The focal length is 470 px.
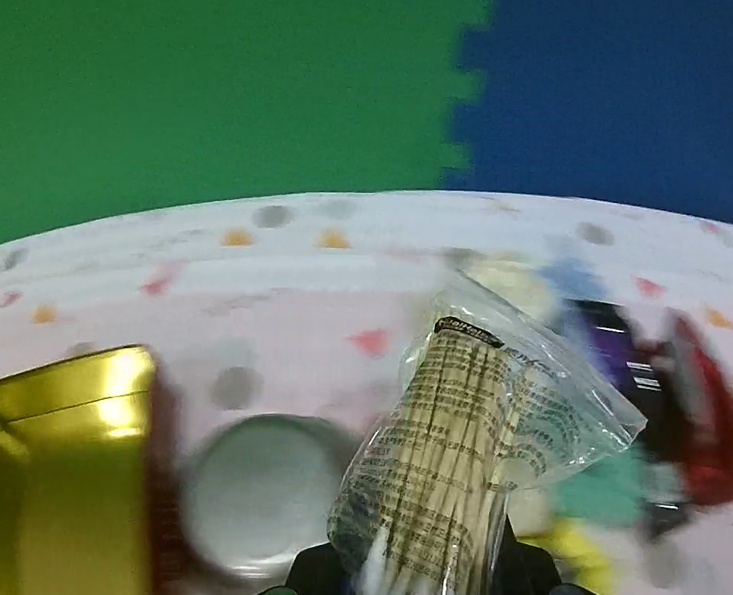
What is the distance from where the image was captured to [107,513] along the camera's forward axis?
0.233m

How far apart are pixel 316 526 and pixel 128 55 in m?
0.404

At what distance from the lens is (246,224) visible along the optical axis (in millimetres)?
412

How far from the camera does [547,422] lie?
12.4cm

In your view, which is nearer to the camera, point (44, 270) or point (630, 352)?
point (630, 352)

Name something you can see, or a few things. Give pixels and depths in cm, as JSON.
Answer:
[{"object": "desk", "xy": [306, 284], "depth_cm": 35.7}, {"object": "open gold tin", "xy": [40, 535], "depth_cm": 21.9}, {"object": "dark packet", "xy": [618, 345], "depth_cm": 25.5}, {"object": "steel bowl", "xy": [257, 497], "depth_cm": 20.3}]

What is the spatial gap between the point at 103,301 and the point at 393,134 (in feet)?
0.959

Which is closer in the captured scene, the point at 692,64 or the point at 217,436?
the point at 217,436

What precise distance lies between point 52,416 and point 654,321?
0.470 m

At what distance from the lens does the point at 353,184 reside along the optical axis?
0.446 meters

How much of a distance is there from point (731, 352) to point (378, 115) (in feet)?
1.214

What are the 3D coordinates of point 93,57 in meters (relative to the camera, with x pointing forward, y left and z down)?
(0.334, 0.250, -0.230)

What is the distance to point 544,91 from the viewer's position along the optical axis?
0.377 m

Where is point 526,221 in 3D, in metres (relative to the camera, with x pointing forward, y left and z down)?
(0.407, -0.143, -0.073)

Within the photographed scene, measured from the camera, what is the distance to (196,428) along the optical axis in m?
0.275

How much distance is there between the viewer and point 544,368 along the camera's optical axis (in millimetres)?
132

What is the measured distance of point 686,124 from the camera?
0.373 m

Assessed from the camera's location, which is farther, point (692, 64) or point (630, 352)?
point (692, 64)
